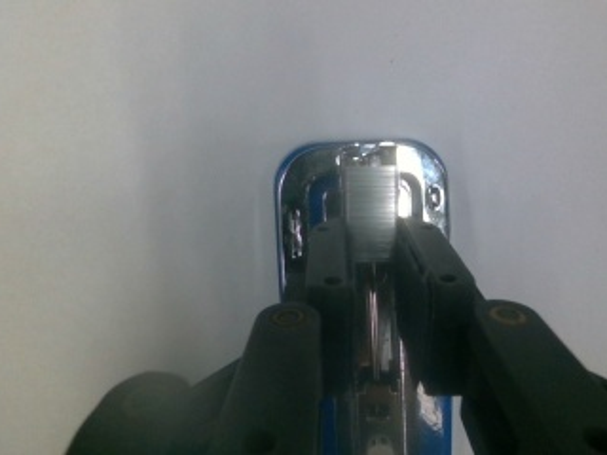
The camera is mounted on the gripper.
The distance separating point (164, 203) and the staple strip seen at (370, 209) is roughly 0.084 metres.
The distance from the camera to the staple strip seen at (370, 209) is 0.094 metres.
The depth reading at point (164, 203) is 0.149 metres.
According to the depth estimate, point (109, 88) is 0.150 metres from the camera.
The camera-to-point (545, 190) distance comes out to 0.139 metres.
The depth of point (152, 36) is 0.149 metres.
